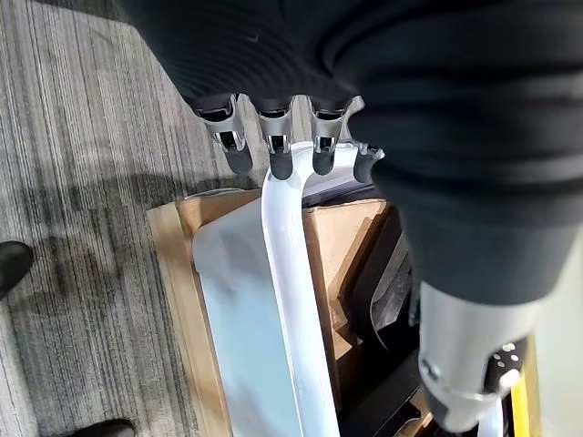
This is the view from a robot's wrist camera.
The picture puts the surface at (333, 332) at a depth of 33.0 cm.
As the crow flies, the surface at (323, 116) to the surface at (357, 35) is 9.0 cm.
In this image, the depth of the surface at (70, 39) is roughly 47.6 cm.
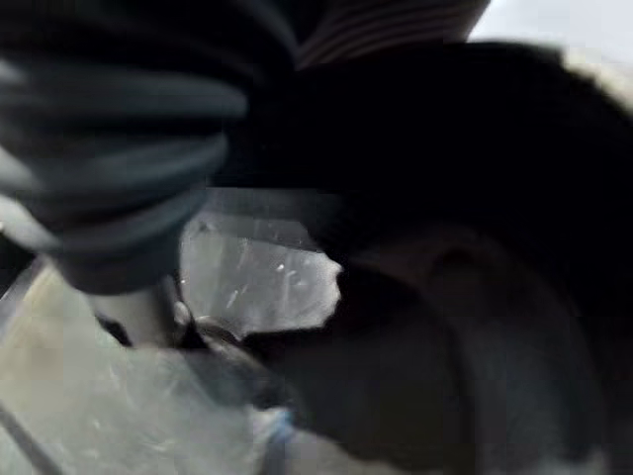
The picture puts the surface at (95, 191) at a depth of 9.3 cm.
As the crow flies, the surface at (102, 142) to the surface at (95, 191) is 1.5 cm.
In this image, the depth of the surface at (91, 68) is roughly 7.7 cm.
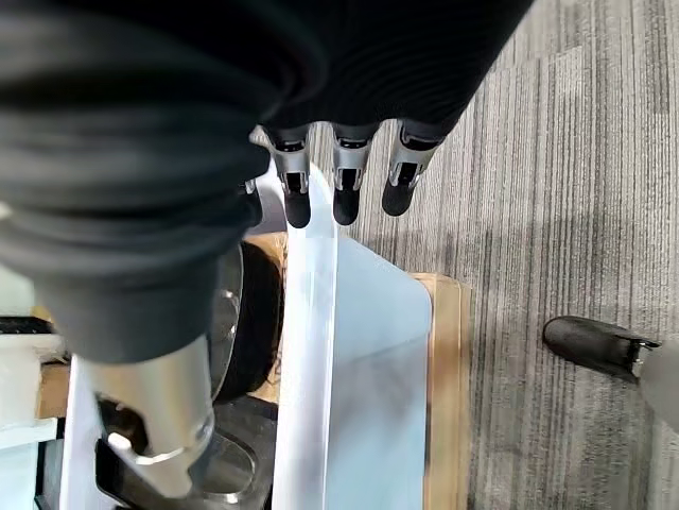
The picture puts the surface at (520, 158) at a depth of 58.9 cm.
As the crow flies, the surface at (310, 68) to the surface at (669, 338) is 63.4 cm.
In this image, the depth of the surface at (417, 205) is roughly 68.2 cm.
